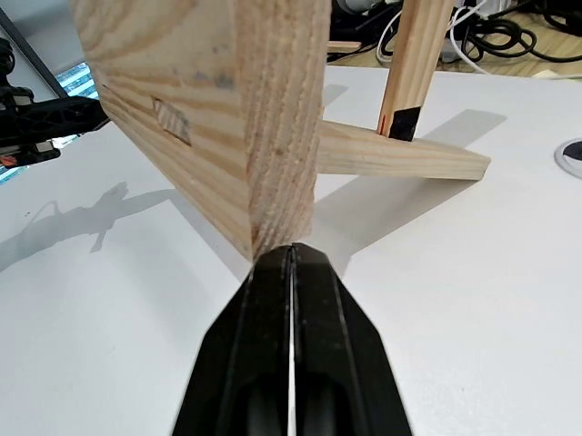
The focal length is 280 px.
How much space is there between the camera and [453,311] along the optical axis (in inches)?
6.69

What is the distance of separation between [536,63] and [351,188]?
300mm

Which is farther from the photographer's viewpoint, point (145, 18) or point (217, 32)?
point (145, 18)

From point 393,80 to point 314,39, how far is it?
0.367 feet

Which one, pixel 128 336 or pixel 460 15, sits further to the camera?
pixel 460 15

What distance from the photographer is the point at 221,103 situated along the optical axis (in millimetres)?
80

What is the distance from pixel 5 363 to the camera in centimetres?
23.9

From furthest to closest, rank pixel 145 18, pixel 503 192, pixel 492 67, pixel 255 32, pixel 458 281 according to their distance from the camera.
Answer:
pixel 492 67
pixel 503 192
pixel 458 281
pixel 145 18
pixel 255 32

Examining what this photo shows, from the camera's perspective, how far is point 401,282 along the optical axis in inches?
7.47

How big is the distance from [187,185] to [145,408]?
0.508 ft

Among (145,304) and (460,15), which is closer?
(145,304)

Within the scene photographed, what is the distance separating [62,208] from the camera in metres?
0.40

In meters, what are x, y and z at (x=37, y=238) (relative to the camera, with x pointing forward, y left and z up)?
(0.364, 0.335, -0.006)

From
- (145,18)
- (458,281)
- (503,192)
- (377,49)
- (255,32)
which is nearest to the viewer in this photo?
(255,32)

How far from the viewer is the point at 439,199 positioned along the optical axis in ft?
0.75

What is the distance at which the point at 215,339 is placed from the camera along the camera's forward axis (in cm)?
6.3

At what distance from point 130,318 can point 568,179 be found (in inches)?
14.43

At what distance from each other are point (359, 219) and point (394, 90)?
4.02 inches

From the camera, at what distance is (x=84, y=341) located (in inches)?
9.10

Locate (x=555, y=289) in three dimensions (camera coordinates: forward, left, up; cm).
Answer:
(16.2, -15.7, -3.3)

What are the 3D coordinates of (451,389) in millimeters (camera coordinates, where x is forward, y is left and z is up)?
(145, -85, -82)

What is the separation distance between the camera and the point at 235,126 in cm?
7.9

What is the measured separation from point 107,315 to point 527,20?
668mm
